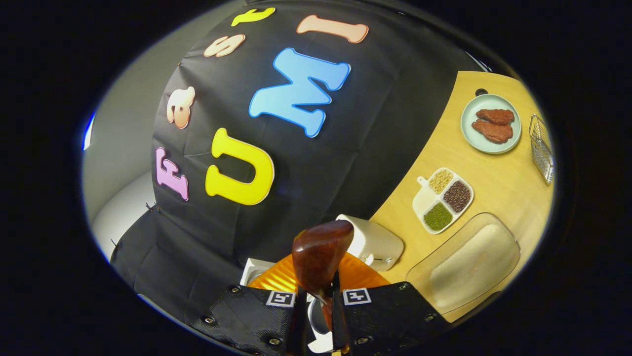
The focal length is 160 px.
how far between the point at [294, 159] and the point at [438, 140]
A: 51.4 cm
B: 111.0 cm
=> A
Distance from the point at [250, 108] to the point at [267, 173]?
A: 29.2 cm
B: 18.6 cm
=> A
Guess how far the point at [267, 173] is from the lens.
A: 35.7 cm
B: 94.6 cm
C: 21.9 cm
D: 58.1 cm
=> D
